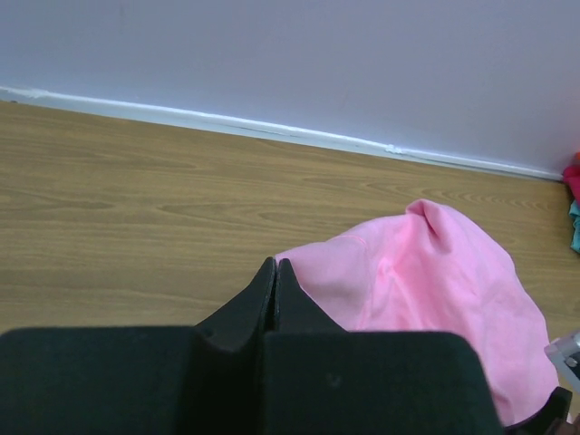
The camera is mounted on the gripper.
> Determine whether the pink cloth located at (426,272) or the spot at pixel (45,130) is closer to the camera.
pink cloth located at (426,272)
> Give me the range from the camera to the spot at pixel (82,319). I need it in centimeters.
34.0
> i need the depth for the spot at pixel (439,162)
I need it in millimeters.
598
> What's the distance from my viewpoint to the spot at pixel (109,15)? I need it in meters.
0.421
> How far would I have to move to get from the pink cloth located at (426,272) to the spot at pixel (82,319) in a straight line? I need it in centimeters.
35.0
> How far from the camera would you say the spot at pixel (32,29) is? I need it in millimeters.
432
